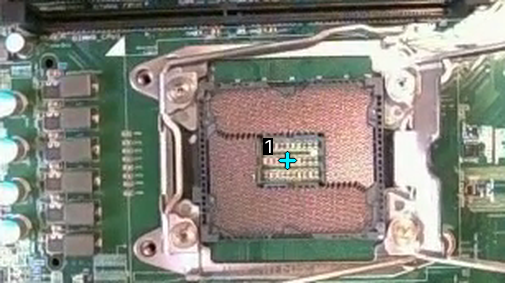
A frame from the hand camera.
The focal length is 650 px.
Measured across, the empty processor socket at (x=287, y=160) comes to 6 cm.
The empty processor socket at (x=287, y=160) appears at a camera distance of 21 cm.
